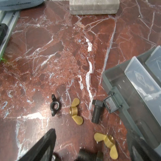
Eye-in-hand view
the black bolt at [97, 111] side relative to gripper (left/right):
right
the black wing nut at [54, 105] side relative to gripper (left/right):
left
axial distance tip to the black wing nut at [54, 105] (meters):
0.090
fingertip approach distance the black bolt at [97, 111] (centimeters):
7.0
